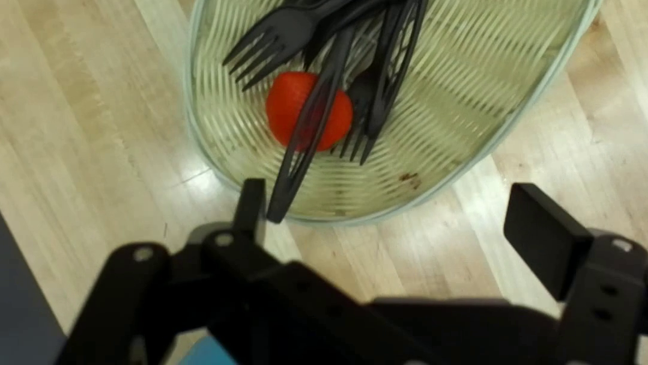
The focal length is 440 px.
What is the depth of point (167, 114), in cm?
29.8
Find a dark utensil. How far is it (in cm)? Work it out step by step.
Location: (316, 110)
Edges: (275, 221), (346, 28)
Size in the image = √((346 − 275)² + (221 − 28)²) = 206 px
Real size ≈ 10.2 cm
Depth = focal length × real size / size in the image = 440 × 10.2 / 206 = 21.8 cm
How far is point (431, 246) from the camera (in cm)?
27.2
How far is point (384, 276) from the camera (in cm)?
28.2
